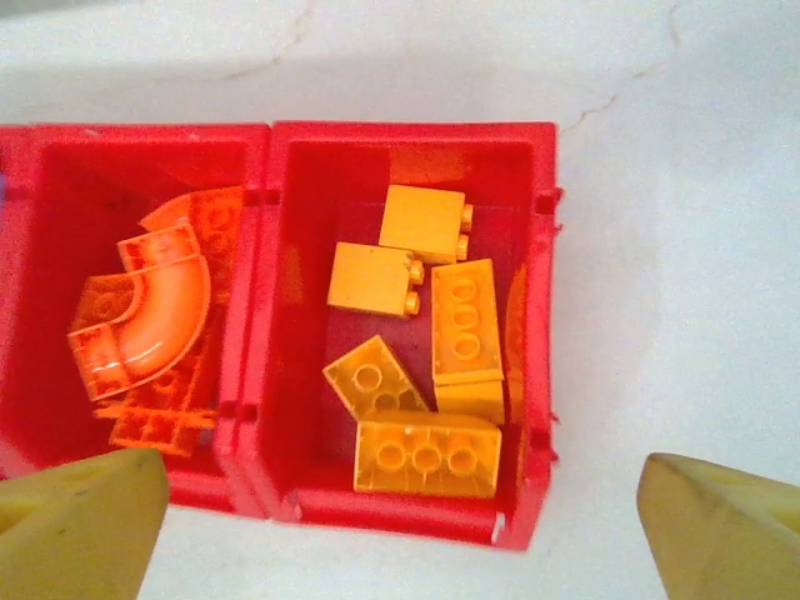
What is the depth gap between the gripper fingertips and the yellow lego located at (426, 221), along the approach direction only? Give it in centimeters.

16.3

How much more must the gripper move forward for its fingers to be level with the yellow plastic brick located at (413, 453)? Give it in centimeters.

9.5

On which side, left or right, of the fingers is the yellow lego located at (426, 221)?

right

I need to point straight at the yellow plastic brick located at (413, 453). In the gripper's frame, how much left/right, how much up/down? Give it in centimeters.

right: 0.5, then down: 8.6

